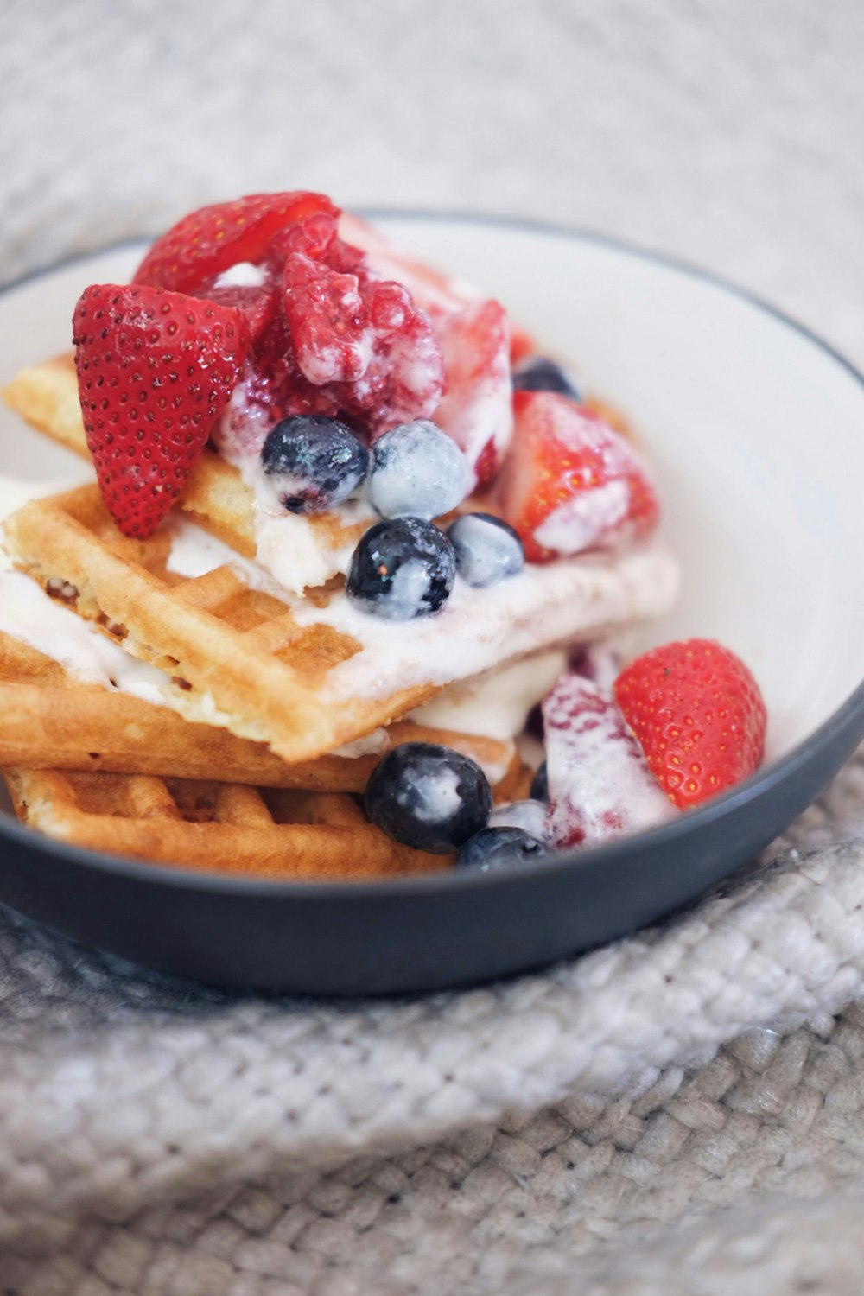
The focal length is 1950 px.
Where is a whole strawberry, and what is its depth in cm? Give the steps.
Pixel: (150, 390)
Edges: (135, 536), (163, 292)
Span in the image = √((163 - 135)² + (536 - 292)²) = 246 px
True span ≈ 3.4 cm
Depth = focal length · true span / span in the image = 1950 · 3.4 / 246 = 27.0 cm
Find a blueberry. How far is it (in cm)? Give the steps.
Pixel: (428, 797)
Edges: (368, 782), (490, 811)
Span in the image = √((490 - 368)² + (811 - 782)²) = 125 px
True span ≈ 1.7 cm
Depth = focal length · true span / span in the image = 1950 · 1.7 / 125 = 26.5 cm
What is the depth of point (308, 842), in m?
0.263
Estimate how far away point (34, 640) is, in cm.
26.7
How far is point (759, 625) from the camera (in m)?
0.324
